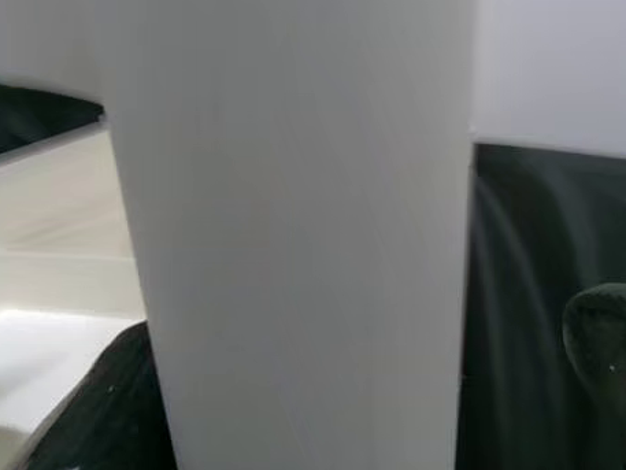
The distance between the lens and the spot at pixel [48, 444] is 61 millimetres.
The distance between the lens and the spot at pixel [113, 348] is 76 millimetres.
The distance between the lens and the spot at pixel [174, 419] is 64 millimetres.
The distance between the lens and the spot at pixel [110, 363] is 72 millimetres.
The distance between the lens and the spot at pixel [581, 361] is 92 millimetres.
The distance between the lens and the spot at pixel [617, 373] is 77 millimetres.
